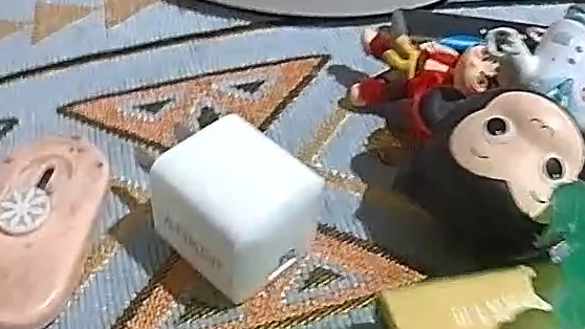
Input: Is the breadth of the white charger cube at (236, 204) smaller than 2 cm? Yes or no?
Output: No
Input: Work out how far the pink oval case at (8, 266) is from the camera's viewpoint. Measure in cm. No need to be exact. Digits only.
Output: 13
